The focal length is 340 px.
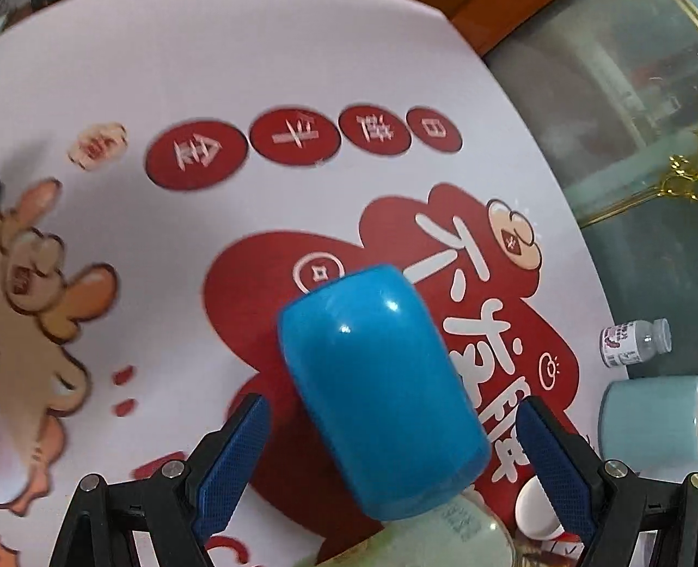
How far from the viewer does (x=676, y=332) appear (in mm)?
269

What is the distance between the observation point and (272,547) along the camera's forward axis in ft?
0.370

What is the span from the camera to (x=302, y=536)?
0.120m

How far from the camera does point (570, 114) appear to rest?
32.3 cm

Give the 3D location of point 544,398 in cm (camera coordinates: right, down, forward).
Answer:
(14.2, 8.3, 20.4)

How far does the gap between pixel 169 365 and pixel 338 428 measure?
2.98 inches

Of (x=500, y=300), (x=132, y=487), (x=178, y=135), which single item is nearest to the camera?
(x=132, y=487)

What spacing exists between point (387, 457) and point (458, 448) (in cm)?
2.8

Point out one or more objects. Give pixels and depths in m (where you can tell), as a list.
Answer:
- light blue mug (651,417): 0.194 m
- blue cup (379,389): 0.112 m
- small clear bottle (635,343)
- small white cup (536,508): 0.158 m

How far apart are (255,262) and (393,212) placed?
88mm

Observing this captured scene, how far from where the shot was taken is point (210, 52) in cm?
17.8

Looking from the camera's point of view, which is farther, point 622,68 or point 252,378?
point 622,68

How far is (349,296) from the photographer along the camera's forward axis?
0.397ft

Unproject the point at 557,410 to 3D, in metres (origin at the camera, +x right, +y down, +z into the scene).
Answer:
(0.159, 0.097, 0.207)

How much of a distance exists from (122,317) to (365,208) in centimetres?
13.8

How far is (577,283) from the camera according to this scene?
0.879ft

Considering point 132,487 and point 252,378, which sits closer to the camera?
point 132,487

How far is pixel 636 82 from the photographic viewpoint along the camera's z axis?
0.226 meters
